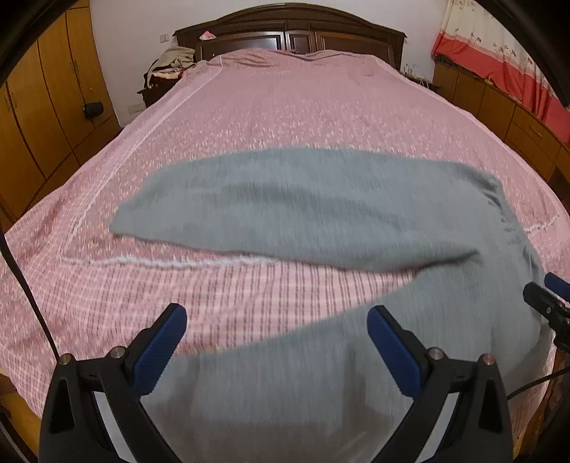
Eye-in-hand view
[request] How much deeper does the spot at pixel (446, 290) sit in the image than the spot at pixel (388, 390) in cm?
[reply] 3.5 cm
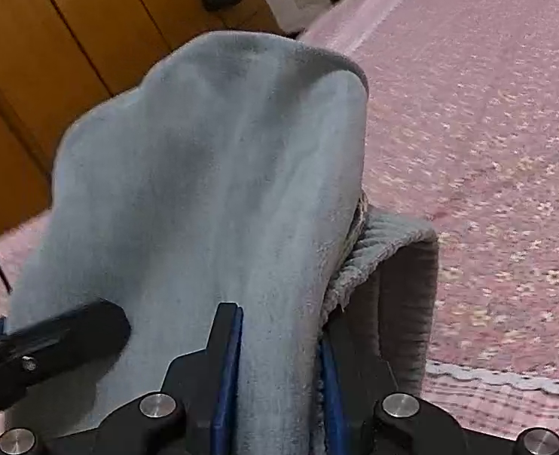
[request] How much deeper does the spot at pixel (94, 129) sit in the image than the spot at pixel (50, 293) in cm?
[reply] 2.4 cm
